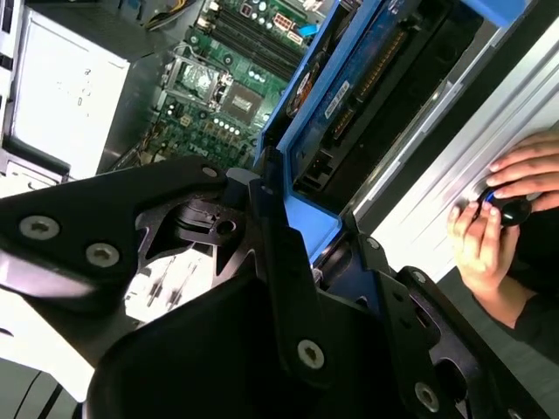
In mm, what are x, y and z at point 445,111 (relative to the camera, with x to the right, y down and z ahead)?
(135, -78, 279)

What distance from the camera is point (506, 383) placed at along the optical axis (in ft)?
0.286

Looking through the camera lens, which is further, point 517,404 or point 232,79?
point 232,79

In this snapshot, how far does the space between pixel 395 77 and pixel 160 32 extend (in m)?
0.363

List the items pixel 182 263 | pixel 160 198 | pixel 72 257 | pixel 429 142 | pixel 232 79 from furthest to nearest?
pixel 182 263
pixel 232 79
pixel 429 142
pixel 160 198
pixel 72 257

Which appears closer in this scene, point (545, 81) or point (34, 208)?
point (34, 208)

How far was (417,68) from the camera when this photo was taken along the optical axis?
11.7 centimetres

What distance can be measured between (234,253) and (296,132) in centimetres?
7.3

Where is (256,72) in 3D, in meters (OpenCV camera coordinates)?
(-0.026, -0.162, 0.412)

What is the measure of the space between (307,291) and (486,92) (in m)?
0.267

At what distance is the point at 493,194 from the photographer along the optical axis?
1.552 feet

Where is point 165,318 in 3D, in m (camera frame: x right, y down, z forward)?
(-0.022, 0.021, 0.067)

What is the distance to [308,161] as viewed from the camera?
13.8cm

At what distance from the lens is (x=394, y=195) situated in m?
0.315

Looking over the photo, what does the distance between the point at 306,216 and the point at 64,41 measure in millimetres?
259

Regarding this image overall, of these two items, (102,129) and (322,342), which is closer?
(322,342)

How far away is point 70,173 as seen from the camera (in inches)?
12.87

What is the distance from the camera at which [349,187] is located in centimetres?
13.9

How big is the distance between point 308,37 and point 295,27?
0.018 m

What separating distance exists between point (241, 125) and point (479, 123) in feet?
1.037

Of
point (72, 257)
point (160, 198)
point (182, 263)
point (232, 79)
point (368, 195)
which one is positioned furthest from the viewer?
point (182, 263)

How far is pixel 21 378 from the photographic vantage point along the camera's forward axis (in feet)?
3.624

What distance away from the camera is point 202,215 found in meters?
0.106
